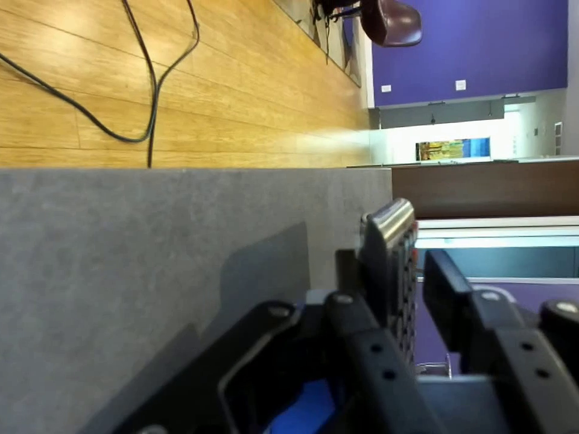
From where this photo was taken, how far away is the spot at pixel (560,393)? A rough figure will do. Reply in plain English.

Roughly 8cm.

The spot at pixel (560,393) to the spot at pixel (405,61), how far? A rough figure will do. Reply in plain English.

My estimate is 546cm.

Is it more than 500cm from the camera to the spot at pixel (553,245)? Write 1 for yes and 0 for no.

0

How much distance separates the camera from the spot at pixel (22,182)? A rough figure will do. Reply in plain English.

8cm or so.

